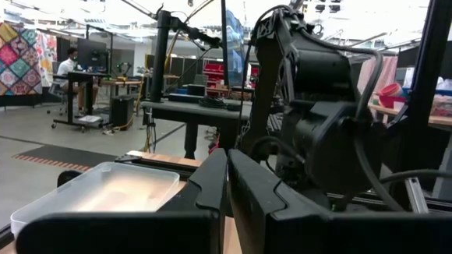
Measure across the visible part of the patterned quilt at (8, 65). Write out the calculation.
Real size ≈ 134.1 cm
Opposite edges: (4, 23), (12, 94)
Size in the image = √((12 - 4)² + (94 - 23)²) = 71 px
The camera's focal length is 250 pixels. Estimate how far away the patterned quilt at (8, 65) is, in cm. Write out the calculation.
Depth = focal length × real size / size in the image = 250 × 134.1 / 71 = 472.2 cm
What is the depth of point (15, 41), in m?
4.906
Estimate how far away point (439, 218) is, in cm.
3.5
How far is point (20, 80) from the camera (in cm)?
506.5
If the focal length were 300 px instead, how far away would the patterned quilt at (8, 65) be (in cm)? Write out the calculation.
Depth = focal length × real size / size in the image = 300 × 134.1 / 71 = 566.6 cm
